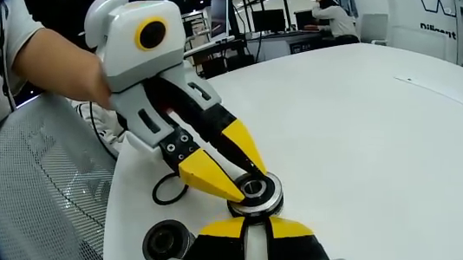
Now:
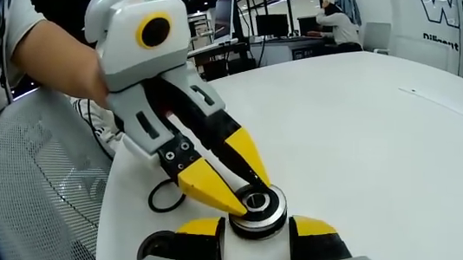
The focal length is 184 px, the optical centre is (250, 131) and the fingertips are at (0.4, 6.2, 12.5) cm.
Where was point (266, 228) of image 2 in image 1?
[262, 213]
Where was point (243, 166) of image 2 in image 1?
[240, 156]
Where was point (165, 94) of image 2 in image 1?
[164, 92]
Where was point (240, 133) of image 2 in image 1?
[236, 124]
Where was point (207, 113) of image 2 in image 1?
[204, 107]
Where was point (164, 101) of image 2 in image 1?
[163, 99]
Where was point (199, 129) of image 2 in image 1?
[198, 123]
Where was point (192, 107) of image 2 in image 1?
[190, 103]
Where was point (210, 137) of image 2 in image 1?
[208, 130]
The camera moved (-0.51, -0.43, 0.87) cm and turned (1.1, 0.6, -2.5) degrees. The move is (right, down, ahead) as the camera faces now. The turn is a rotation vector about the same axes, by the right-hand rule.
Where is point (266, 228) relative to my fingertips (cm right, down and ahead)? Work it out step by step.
Same point in image 1: (262, 213)
Lens distortion: too large to triangulate
Depth: about 10.9 cm
Right of the camera: about 1.1 cm
Down from the camera: about 6.4 cm
From the fingertips = (right, down, depth) - fingertips = (1.1, 6.4, 10.9) - (0.4, 6.2, 12.5) = (0.7, 0.2, -1.6) cm
Would closing now pinch that exact spot? yes
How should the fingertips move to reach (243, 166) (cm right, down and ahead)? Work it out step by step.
Same point in image 1: (240, 156)
Lens distortion: small
Without the rotation = (240, 156) rotated by (-1.1, -0.6, 2.5) degrees = (237, 159)
Shift in y = 159 - 166 = -7 px, too small to triangulate
Depth: about 13.2 cm
Right of the camera = (x - centre x) * depth / focal length = (243 - 250) * 13.2 / 184 = -0.5 cm
Down from the camera = (y - centre y) * depth / focal length = (166 - 131) * 13.2 / 184 = 2.5 cm
From the fingertips = (right, down, depth) - fingertips = (-0.5, 2.5, 13.2) - (0.4, 6.2, 12.5) = (-0.9, -3.7, 0.7) cm
Would closing now pinch that exact spot? no
